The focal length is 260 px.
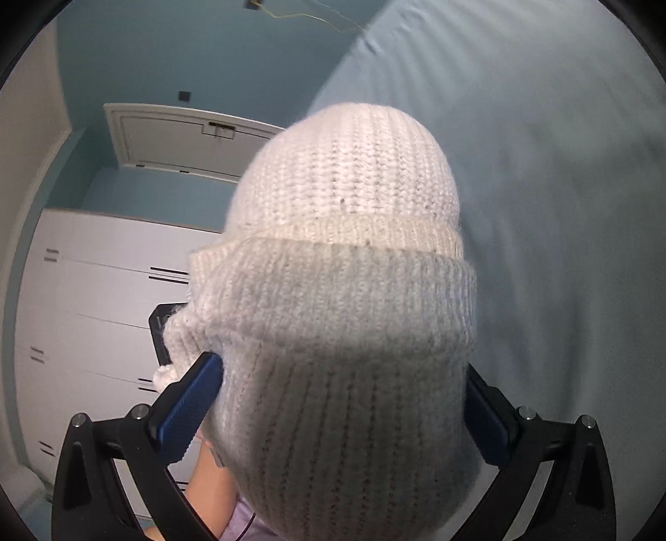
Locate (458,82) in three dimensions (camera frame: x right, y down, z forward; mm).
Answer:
(130, -200, 194)

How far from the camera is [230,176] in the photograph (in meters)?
2.277

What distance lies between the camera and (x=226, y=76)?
122.3 cm

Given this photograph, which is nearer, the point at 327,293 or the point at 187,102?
the point at 327,293

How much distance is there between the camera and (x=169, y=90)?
1227 millimetres

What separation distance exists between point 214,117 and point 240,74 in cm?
46.4

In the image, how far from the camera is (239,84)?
4.293 ft

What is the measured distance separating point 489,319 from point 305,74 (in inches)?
66.61

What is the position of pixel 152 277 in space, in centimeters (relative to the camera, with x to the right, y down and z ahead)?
(-105.7, 2.7, 125.4)

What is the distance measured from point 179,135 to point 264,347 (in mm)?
2339

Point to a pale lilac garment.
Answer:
[242, 522]

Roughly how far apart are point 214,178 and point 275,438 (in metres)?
2.552

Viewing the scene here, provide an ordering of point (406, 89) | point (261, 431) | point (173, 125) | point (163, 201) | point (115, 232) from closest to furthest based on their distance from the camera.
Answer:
1. point (261, 431)
2. point (406, 89)
3. point (115, 232)
4. point (173, 125)
5. point (163, 201)

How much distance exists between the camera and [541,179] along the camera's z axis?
118 millimetres

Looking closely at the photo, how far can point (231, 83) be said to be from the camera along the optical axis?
50.70 inches

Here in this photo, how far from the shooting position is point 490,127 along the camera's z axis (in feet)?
0.532

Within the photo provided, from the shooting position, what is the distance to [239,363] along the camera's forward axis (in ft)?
0.266

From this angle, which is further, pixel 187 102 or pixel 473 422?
pixel 187 102
